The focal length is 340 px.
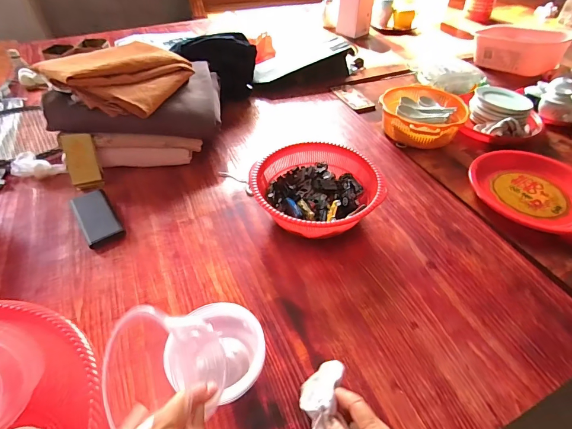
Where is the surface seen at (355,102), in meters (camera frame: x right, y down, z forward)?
(0.203, -0.326, 0.992)

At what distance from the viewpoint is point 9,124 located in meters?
0.885

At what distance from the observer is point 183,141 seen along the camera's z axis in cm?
77.9

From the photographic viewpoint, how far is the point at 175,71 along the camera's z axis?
2.530 ft

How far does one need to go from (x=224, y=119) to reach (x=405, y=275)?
60.1cm

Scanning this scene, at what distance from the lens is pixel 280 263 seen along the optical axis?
0.601 meters

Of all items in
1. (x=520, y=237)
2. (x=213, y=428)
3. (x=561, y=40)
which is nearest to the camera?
(x=213, y=428)

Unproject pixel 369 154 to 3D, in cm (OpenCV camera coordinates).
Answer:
(20.1, -14.4, 81.8)

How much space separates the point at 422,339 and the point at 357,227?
0.224 m

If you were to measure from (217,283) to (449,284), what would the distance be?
38.4 centimetres

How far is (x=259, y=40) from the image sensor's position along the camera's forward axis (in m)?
1.234

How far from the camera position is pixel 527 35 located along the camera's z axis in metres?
1.037

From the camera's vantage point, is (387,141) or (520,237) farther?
(387,141)

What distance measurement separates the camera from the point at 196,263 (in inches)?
23.80

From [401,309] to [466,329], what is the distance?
3.85 inches

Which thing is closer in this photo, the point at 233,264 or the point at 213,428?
the point at 213,428

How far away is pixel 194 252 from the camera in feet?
2.041

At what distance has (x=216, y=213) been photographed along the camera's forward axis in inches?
27.23

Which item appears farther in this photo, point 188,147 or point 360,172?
point 188,147

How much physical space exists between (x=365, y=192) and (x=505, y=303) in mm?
301

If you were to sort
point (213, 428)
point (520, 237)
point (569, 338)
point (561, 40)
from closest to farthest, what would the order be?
1. point (213, 428)
2. point (569, 338)
3. point (520, 237)
4. point (561, 40)

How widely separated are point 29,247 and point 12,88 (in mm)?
733

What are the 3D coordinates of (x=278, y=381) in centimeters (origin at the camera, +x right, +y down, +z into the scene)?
(-0.9, 22.5, 46.5)
